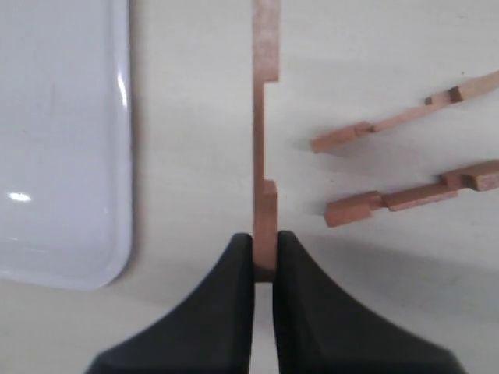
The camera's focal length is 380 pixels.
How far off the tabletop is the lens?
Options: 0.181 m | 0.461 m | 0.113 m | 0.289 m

0.181 m

